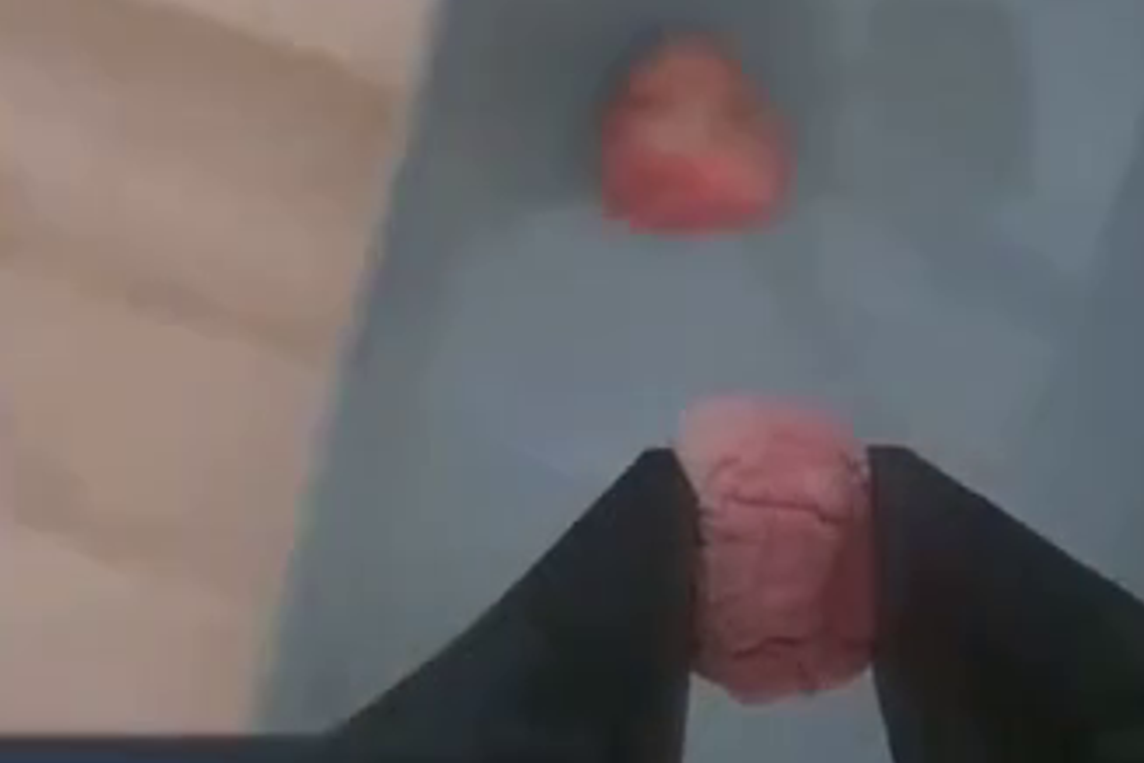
### Tell me the distance from the viewpoint to the red strawberry at column 690, row 127. In mm, please.
162 mm

### Tell me the width of the red strawberry at column 690, row 127 in the real world. In mm, please.
27 mm

